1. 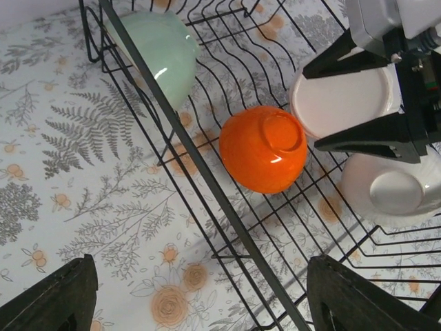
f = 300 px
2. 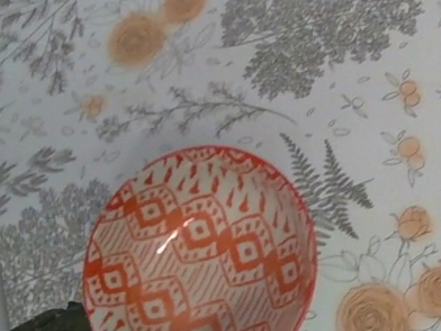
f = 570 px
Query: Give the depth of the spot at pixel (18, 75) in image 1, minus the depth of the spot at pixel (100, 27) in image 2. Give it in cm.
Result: -7.7 cm.
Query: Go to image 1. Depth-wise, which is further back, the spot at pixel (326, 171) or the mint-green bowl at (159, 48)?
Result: The spot at pixel (326, 171).
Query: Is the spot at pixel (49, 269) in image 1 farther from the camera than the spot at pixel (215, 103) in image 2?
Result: No.
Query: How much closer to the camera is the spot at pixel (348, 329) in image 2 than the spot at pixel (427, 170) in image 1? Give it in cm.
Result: 4.8 cm.
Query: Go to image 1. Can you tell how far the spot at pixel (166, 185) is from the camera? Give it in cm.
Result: Around 36.0 cm.
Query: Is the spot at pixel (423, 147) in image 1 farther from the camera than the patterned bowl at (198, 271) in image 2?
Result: No.
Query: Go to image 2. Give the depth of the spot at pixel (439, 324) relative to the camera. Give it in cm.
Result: Around 28.7 cm.
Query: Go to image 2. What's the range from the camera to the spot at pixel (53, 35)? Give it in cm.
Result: Around 42.2 cm.
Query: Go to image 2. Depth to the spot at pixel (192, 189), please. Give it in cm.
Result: Around 32.4 cm.
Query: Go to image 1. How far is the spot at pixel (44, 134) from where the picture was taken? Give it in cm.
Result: Around 32.5 cm.
